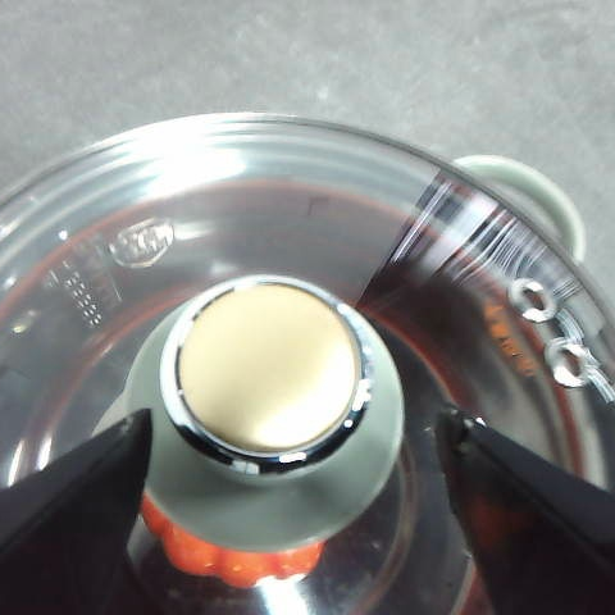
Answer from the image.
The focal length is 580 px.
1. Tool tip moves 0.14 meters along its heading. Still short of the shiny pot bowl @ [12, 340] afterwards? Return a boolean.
False
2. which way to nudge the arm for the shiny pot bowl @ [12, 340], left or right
Left.
